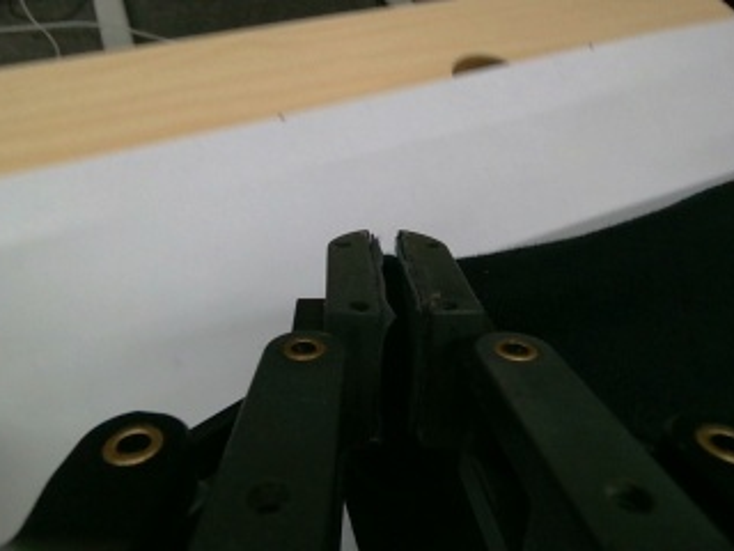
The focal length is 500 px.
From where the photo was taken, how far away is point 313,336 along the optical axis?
78 millimetres

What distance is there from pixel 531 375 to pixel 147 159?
211mm

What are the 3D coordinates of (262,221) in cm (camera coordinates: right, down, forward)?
(-4.6, -2.4, 21.9)

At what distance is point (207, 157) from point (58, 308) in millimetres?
93

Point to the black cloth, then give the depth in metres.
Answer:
(668, 299), 0.202 metres

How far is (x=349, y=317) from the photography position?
85 millimetres

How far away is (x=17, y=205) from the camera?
20.5 centimetres

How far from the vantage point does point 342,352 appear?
0.07 m

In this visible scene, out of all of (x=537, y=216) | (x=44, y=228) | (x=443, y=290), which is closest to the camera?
(x=443, y=290)

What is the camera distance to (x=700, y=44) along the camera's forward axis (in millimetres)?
334

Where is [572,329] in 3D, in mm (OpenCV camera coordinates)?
(76, 20, 187)

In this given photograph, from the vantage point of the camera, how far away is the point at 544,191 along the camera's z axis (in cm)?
25.1

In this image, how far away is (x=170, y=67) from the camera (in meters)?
0.29

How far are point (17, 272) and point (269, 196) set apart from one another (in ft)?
0.35

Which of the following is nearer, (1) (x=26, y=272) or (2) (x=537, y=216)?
(1) (x=26, y=272)

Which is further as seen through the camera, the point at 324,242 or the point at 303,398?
the point at 324,242

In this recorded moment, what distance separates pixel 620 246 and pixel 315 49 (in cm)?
21.7

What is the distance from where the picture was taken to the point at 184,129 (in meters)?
0.27
